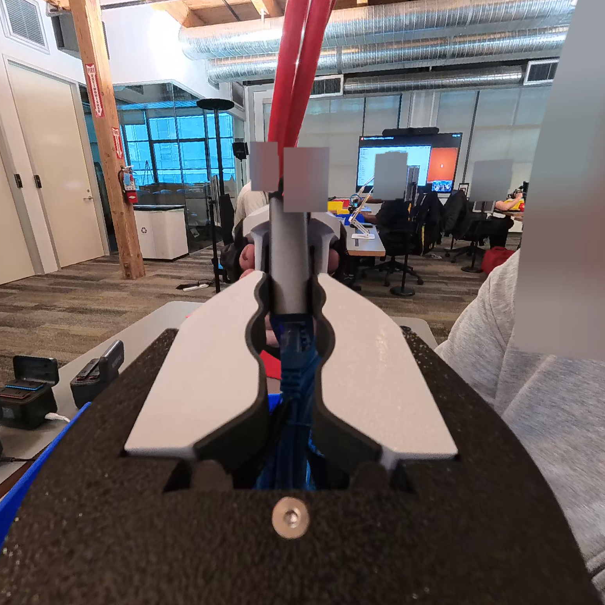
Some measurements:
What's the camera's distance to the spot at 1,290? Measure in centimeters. ~325.3 cm
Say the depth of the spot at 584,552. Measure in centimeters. ~22.1 cm
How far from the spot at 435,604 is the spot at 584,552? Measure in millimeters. ~277 mm
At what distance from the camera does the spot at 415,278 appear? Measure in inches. ~148.4 in
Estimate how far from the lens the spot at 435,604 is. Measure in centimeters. ~4.3 cm
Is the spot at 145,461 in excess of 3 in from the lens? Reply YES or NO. NO
